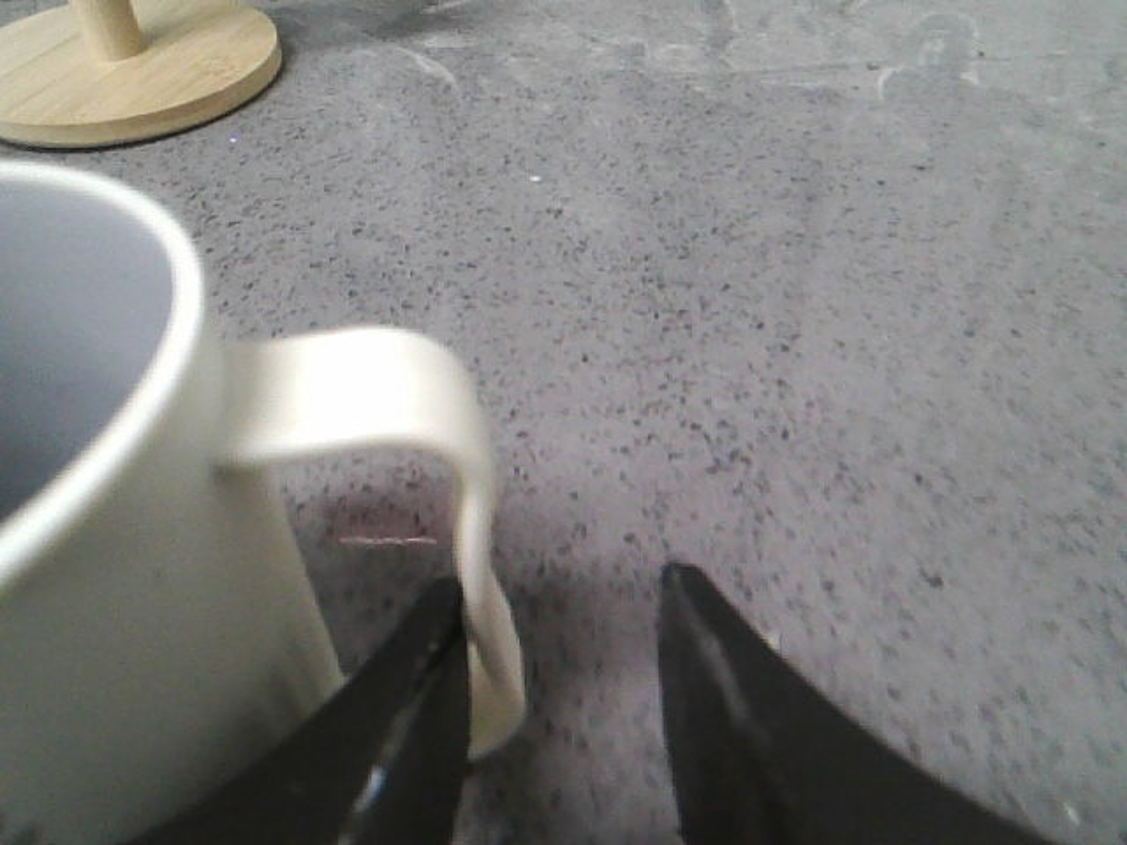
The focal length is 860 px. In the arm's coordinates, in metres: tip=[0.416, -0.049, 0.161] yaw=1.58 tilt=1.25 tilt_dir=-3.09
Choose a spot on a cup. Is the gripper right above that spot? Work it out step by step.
Cup: at (166, 650)
Going straight down, the gripper lands at: (603, 759)
Offset right in the image ≈ -0.036 m
Offset up in the image ≈ -0.020 m (measured parallel to the ground, though from here the point appears above the landing spot)
Image right, in the arm's axes = (cos(yaw), sin(yaw)) = (cos(1.58), sin(1.58)) = (-0.009, 1.000)
Image up, in the arm's axes = (-sin(yaw), cos(yaw)) = (-1.000, -0.009)
Move = offset right × image right + offset up × image up = -0.036 × (-0.009, 1.000) + (-0.020) × (-1.000, -0.009) = (0.020, -0.036) m
Target = tip + move = (0.416, -0.049) + (0.020, -0.036) = (0.436, -0.085) m
Distance to move = √(0.020² + (-0.036)²) = 0.041 m
Lined up (within 0.02 m)? 0.041 ≥ 0.02, so no
